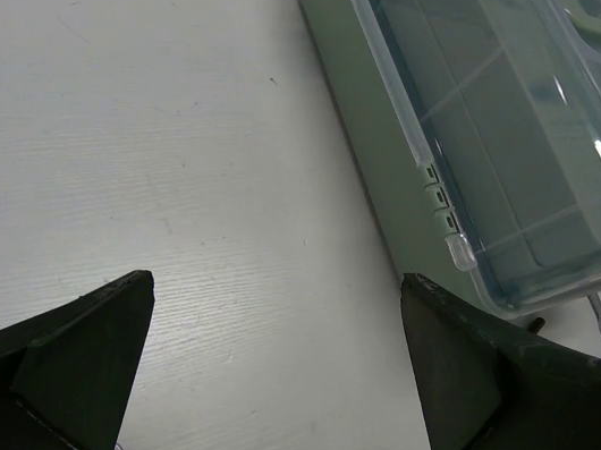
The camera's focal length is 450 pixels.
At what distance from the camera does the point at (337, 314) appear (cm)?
around 38.1 cm
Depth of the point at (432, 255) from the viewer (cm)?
around 34.3 cm
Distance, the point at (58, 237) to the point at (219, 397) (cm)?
around 16.8 cm
